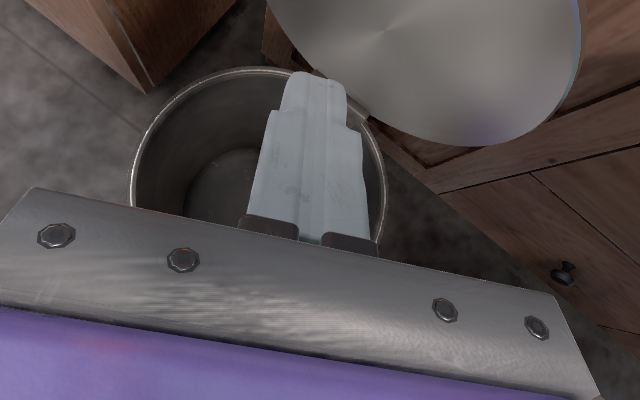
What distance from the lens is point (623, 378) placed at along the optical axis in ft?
2.745

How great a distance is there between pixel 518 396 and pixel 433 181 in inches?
25.32

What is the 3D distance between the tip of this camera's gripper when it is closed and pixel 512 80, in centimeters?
16.6

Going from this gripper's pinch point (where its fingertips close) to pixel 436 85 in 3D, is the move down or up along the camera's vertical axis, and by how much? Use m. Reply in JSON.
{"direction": "up", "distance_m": 0.052}

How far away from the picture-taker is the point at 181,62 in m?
0.727

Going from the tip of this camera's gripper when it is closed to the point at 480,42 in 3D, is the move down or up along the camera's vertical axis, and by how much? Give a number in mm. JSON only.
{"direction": "up", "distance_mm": 61}

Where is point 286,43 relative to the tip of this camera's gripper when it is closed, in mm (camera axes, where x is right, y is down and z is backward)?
(-46, -200, -453)

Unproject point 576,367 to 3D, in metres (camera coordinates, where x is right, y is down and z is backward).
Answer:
(0.043, 0.028, -0.067)

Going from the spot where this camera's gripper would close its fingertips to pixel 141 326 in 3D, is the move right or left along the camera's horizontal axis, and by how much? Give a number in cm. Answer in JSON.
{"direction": "left", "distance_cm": 2.0}

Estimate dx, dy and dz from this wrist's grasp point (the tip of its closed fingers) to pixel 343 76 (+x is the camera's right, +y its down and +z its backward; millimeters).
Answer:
(26, -81, -225)

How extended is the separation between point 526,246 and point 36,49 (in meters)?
0.880

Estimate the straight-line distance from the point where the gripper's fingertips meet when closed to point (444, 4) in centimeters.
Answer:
14.1

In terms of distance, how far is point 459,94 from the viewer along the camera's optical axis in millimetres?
295

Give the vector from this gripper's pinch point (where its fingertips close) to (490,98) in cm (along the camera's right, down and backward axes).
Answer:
(12.1, -3.6, -12.8)

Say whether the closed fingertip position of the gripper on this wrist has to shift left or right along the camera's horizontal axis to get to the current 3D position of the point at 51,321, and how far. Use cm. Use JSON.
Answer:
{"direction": "left", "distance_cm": 2.9}

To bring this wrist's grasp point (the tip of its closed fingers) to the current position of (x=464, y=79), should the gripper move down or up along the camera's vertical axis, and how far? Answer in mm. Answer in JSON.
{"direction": "up", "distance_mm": 49}

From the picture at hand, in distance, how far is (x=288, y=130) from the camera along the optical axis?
110 millimetres

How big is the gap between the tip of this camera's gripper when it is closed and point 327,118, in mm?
31

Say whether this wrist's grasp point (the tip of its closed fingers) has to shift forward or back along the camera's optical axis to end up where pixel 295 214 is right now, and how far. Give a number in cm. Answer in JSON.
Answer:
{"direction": "back", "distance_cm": 6.2}

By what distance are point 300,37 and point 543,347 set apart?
0.347m
